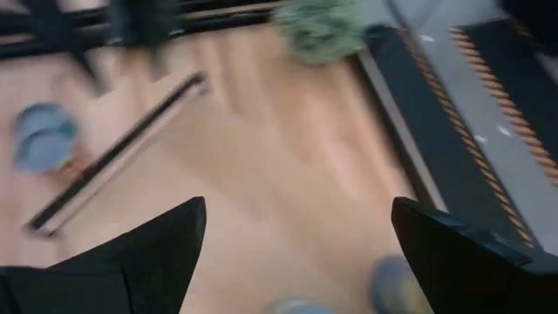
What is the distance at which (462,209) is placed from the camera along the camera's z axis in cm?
134.9

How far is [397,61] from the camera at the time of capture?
5.512 ft

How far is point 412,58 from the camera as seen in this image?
67.13 inches

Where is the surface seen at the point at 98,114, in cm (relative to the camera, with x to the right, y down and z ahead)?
(-29.0, -7.1, 45.7)

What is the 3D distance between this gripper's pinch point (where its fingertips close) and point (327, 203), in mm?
185

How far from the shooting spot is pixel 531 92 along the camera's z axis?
5.517 ft

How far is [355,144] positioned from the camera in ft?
1.587

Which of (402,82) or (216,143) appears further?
(402,82)

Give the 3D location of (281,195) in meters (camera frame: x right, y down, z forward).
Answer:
(0.004, 0.038, 0.286)

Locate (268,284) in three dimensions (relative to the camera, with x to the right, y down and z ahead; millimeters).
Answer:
(-8, 113, 253)

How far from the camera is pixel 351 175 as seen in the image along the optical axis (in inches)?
18.13

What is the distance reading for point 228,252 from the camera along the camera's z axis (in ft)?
0.854

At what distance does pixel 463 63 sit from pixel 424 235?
206.8 centimetres

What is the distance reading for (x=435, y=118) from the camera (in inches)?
60.64

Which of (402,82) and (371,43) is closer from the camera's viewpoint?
(371,43)

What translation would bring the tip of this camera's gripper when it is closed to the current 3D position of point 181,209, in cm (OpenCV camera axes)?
(-4.1, -0.2, -1.8)

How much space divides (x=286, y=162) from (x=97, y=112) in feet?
1.152

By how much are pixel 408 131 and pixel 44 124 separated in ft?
1.901

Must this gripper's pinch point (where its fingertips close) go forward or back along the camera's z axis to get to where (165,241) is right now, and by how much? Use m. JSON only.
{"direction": "back", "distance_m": 0.036}

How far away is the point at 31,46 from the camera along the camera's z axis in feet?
1.565

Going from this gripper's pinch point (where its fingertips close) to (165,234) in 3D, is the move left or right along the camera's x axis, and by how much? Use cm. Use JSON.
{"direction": "left", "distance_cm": 4.0}

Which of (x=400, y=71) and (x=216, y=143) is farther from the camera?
(x=400, y=71)

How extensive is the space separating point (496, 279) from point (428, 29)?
7.115ft

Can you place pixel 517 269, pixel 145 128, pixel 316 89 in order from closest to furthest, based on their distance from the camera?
1. pixel 517 269
2. pixel 145 128
3. pixel 316 89

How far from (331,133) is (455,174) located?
1.238m

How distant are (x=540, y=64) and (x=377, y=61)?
1935 millimetres

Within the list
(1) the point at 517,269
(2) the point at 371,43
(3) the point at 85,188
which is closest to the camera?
(1) the point at 517,269
